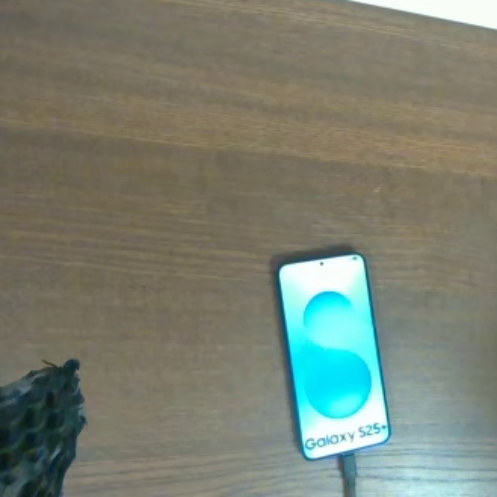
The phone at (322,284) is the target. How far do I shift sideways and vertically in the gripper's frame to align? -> Right by 6 mm, down by 145 mm.
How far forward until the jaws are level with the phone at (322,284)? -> 265 mm.
